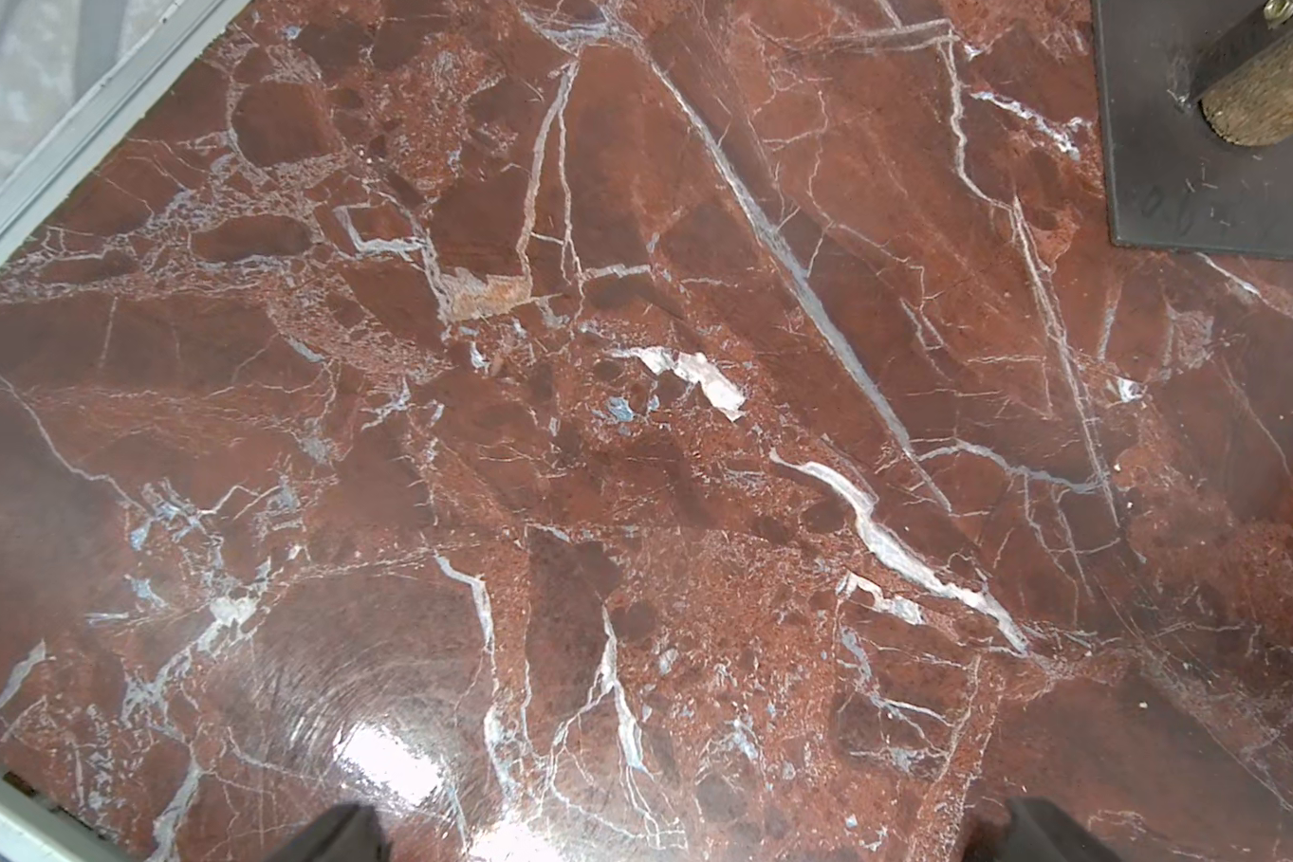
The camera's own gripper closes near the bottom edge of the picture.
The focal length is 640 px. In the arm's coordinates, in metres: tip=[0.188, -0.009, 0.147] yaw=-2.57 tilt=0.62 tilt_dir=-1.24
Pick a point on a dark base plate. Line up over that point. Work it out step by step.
Dark base plate: at (1289, 202)
Spot straight below the gripper: (624, 673)
Error right in the image ≈ 0.305 m
Error up in the image ≈ 0.191 m
Image right, in the arm's axes = (cos(yaw), sin(yaw)) = (cos(-2.57), sin(-2.57)) = (-0.841, -0.541)
Image up, in the arm's axes = (-sin(yaw), cos(yaw)) = (0.541, -0.841)
Move = error right × image right + error up × image up = 0.305 × (-0.841, -0.541) + 0.191 × (0.541, -0.841) = (-0.153, -0.326) m
Target = tip + move = (0.188, -0.009) + (-0.153, -0.326) = (0.035, -0.335) m
Length of the move = √((-0.153)² + (-0.326)²) = 0.360 m
Lined up to begin with (within 0.02 m)? 0.360 ≥ 0.02, so no
